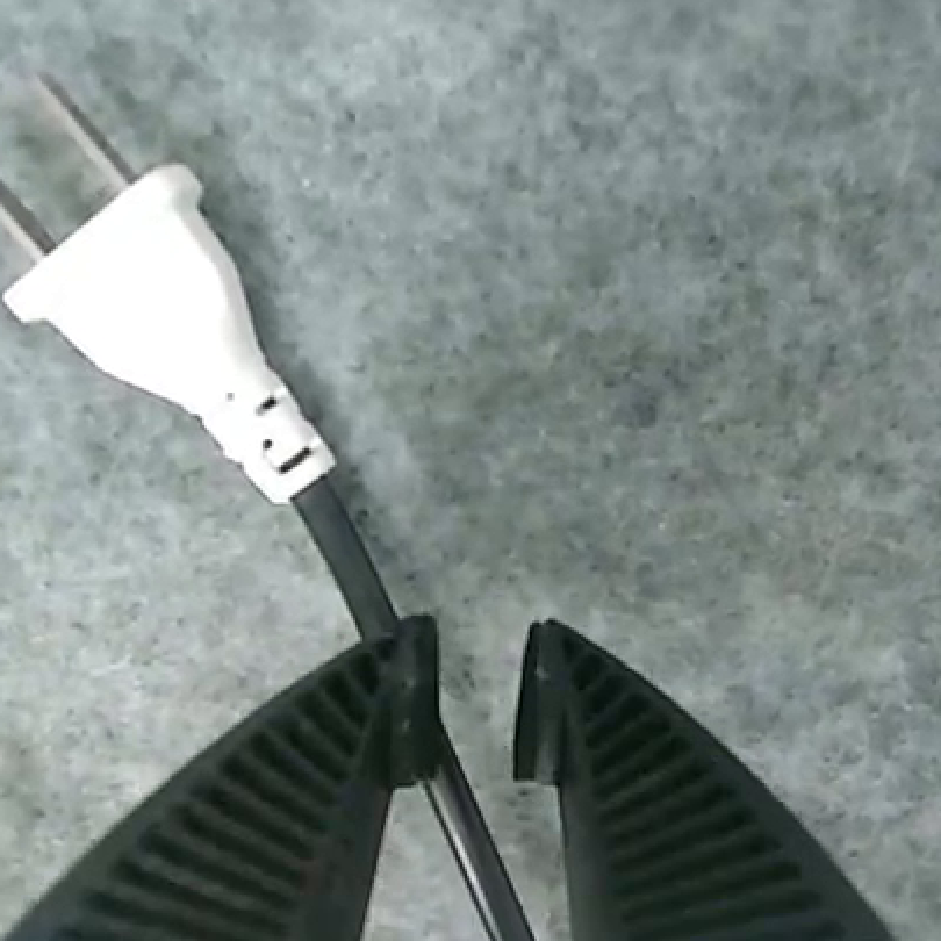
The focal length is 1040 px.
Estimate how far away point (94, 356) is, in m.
0.12
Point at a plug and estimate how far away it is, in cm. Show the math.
Location: (145, 293)
Edges: (100, 368), (205, 221)
Apparent span = √((205 − 100)² + (368 − 221)²) = 181 px
True span ≈ 2.1 cm
Distance from the camera = focal length × true span ÷ apparent span = 1040 × 2.1 ÷ 181 = 12.1 cm
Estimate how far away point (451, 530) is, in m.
0.14
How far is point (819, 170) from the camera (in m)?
0.12
